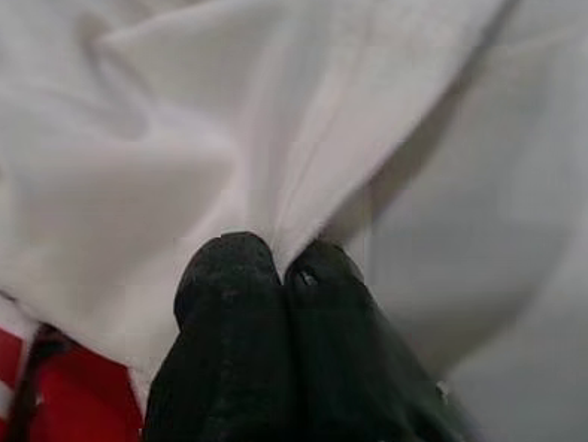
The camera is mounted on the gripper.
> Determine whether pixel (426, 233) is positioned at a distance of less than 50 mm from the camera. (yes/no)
no
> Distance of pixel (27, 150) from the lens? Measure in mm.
I'd estimate 129 mm.
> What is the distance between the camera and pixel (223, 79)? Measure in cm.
Approximately 11.8 cm.
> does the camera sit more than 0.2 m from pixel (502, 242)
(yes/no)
no
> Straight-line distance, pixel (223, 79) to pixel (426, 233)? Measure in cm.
About 4.9 cm, straight-line.
